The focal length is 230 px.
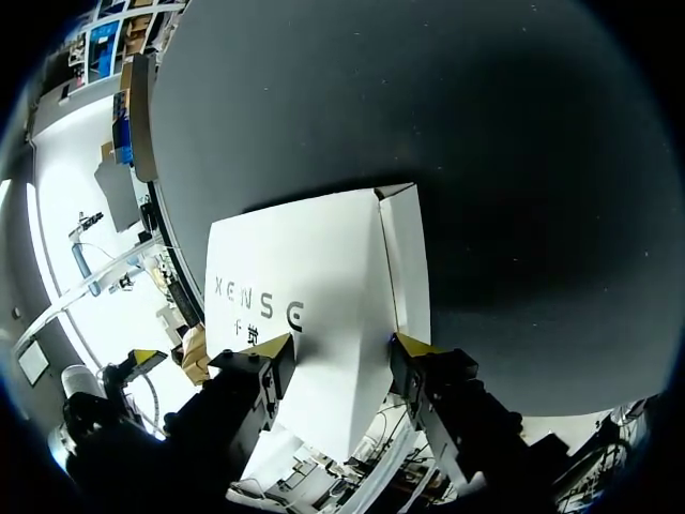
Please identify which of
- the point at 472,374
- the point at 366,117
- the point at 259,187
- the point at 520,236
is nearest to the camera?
the point at 472,374

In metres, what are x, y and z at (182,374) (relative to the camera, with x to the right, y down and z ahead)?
(-2.287, 1.643, 2.242)

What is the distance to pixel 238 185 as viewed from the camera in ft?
0.72

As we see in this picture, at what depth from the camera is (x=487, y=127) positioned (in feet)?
0.26

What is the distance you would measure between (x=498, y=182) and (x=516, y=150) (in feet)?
0.07

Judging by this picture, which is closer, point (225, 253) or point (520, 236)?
point (520, 236)

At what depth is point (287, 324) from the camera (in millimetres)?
124

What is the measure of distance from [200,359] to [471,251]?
2332 mm

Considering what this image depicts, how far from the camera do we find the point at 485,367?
0.13 m

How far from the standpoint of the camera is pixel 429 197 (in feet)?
0.37

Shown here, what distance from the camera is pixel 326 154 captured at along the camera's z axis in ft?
0.46

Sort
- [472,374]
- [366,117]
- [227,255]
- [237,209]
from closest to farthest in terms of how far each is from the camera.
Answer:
[472,374]
[366,117]
[227,255]
[237,209]

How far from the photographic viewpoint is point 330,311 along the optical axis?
105mm

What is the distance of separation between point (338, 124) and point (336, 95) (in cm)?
2.0

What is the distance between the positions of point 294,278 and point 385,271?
0.05 metres

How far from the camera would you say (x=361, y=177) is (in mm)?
132

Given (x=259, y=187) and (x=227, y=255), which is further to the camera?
(x=259, y=187)

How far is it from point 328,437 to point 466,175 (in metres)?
0.17

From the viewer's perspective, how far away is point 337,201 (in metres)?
0.10

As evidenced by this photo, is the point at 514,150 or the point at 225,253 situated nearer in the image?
the point at 514,150

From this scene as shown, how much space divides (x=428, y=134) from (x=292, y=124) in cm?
10.0

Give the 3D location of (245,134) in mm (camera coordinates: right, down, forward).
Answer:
(-95, -118, 178)

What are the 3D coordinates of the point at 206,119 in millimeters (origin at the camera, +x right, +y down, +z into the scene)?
(-181, -180, 212)
